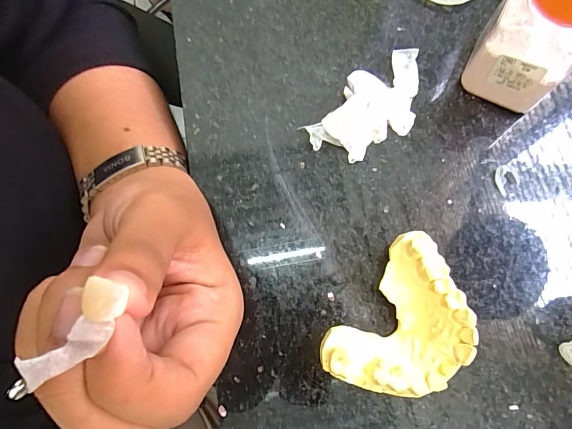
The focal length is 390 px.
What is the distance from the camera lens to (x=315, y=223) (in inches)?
7.64

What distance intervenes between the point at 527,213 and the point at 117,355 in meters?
0.190

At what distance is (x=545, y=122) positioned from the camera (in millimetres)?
200

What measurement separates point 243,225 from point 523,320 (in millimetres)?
141

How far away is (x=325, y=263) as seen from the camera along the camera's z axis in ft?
0.619

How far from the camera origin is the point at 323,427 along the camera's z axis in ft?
0.561

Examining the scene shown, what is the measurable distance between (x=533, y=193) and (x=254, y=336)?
15.6cm

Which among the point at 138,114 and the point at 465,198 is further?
the point at 138,114

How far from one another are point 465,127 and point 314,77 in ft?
0.280

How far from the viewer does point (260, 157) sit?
20.3 centimetres

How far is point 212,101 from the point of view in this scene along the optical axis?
0.212 m

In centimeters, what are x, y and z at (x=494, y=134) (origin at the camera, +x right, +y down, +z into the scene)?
(11.1, -4.2, 20.0)

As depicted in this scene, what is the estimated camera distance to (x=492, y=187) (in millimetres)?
194

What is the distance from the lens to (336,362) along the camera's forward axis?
0.154 m

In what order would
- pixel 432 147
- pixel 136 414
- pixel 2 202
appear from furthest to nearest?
pixel 432 147, pixel 2 202, pixel 136 414

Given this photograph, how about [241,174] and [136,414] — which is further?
[241,174]

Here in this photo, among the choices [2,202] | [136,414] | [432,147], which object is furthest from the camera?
[432,147]

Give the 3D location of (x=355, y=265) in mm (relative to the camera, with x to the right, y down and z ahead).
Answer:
(34, 25, 188)

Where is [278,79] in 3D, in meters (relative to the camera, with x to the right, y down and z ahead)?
(-0.004, -0.073, 0.213)

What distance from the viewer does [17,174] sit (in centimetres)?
18.2

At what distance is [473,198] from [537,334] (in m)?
0.070

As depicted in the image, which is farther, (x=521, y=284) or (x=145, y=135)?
(x=145, y=135)

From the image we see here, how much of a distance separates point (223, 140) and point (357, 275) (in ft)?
0.323
